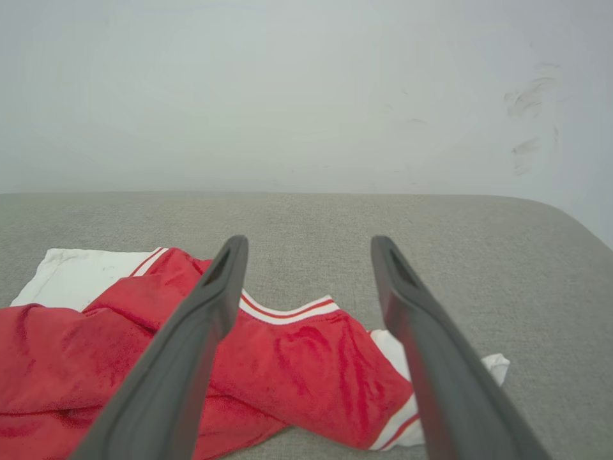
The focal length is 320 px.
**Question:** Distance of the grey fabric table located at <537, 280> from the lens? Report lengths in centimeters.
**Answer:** 31.1 centimeters

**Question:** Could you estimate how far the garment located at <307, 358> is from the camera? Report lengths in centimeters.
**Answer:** 20.5 centimeters

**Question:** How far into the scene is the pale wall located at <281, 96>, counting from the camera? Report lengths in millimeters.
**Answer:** 557 millimeters

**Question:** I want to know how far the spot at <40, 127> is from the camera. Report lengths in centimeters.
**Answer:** 62.1 centimeters

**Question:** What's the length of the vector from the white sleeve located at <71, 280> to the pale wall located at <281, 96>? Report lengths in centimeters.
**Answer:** 42.8 centimeters

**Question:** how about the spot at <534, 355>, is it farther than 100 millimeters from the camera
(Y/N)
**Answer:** Y

